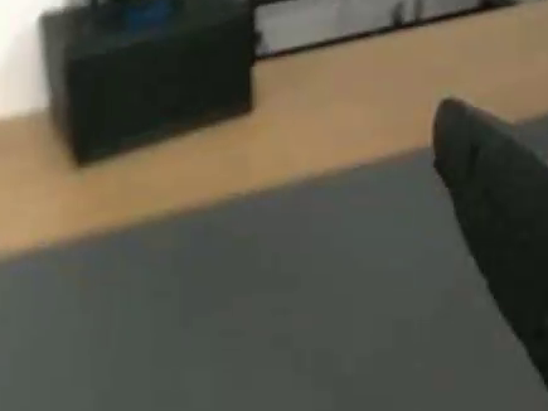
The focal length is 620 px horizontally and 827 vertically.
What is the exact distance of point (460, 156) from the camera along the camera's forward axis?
125 millimetres

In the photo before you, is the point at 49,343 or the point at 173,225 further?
the point at 173,225

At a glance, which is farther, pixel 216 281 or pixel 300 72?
pixel 300 72

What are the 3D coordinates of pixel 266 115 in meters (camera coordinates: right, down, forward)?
(-0.009, -0.073, 0.663)

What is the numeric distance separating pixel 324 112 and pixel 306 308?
0.885 feet

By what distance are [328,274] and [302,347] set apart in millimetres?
66

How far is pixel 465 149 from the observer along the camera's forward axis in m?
0.12

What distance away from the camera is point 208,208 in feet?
1.71

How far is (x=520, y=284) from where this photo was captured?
0.371ft

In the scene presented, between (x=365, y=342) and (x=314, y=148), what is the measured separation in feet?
0.74

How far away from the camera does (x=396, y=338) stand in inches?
16.10

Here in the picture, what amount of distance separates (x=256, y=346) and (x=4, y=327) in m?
0.17

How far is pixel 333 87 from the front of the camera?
2.346 ft

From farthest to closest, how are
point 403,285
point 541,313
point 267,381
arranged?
1. point 403,285
2. point 267,381
3. point 541,313

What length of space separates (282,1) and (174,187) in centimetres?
264.7

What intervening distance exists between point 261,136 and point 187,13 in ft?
0.40

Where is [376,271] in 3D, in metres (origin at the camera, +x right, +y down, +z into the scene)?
(0.069, 0.034, 0.458)

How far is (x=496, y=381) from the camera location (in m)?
0.39

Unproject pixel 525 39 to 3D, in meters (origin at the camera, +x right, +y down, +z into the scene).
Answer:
(0.308, -0.157, 0.823)

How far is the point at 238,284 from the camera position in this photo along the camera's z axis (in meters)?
0.45

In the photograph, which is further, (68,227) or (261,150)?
(261,150)

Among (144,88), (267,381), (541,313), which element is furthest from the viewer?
(144,88)

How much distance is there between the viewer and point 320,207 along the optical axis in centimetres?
52.0
